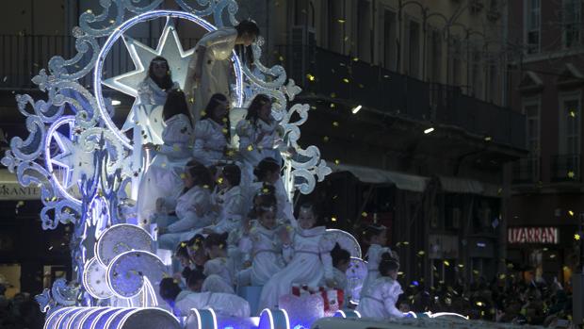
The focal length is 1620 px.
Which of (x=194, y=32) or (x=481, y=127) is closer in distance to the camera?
(x=194, y=32)

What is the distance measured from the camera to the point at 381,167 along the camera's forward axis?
116ft

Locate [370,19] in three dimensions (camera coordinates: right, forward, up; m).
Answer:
(1.76, 36.16, 3.24)

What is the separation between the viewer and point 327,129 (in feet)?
104

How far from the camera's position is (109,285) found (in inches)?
658

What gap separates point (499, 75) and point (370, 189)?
47.6 ft

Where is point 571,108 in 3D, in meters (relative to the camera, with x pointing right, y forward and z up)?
(8.37, 48.53, 1.67)

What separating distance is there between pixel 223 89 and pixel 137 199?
186 centimetres

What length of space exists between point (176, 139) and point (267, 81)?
297cm

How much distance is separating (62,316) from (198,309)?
2882 millimetres

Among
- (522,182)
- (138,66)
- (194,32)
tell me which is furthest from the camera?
(522,182)

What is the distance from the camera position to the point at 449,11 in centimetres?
4125

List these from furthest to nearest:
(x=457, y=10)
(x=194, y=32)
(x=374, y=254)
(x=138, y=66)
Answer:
(x=457, y=10) → (x=194, y=32) → (x=138, y=66) → (x=374, y=254)

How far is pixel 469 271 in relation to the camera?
4088cm

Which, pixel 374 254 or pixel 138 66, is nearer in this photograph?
pixel 374 254

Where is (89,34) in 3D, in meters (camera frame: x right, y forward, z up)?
(-2.51, 20.06, 1.61)

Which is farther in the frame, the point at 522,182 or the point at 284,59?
the point at 522,182

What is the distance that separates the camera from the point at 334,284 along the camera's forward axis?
16.1 m

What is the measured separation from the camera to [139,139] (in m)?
19.7

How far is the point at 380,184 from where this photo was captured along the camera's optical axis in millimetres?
33156

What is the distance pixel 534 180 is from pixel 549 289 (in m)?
19.3

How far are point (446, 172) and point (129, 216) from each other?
21.4 meters

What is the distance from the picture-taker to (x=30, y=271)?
28.8 meters
